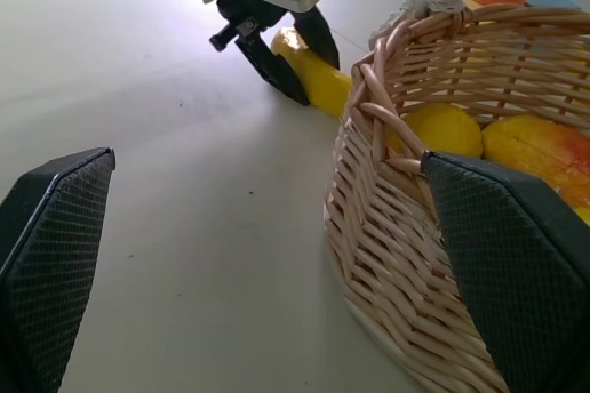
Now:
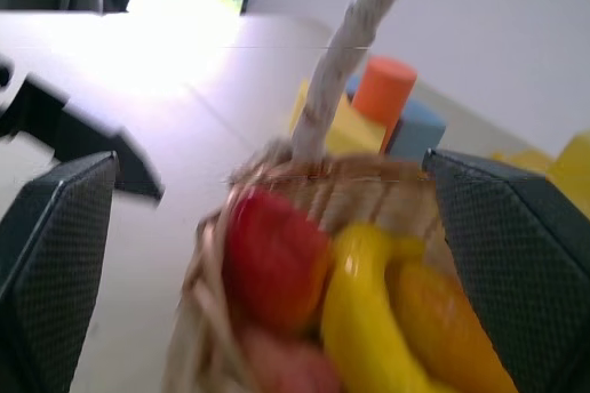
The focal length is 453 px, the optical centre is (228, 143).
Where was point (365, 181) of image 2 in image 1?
[505, 34]
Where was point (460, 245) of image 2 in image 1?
on the gripper
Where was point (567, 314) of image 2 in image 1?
on the gripper
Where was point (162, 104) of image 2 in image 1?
hidden
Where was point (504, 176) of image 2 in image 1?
on the gripper
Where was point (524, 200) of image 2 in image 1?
on the gripper
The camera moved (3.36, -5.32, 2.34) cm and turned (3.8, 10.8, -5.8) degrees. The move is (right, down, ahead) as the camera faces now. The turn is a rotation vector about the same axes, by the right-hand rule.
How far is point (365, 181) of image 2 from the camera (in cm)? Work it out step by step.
In image 1: (505, 34)
Lens distortion: small
Without the rotation = (505, 34) rotated by (-3.8, -10.8, 5.8) degrees = (403, 95)
Shift in y = 95 − 181 = -86 px
Pixels from centre = 95 − 143 = -48 px
Depth = (focal length × move down − pixels from centre × move ahead) ÷ shift = (453 × (-5.32) − (-48) × 2.34) ÷ (-86) = (-2409.96 − (-112.32)) ÷ (-86) = -2297.64 ÷ (-86) = 26.7 cm
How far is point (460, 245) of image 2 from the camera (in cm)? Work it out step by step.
In image 1: it moves with the camera, so can't triangulate
Estimated depth ≈ 8.7 cm
